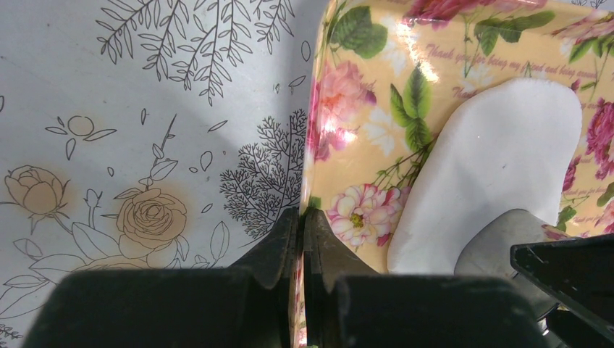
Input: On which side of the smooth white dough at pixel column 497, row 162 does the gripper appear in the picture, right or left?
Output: left
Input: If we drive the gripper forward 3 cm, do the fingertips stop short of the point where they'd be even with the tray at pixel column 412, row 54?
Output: Yep.
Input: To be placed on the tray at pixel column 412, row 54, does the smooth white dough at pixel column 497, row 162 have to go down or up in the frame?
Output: up
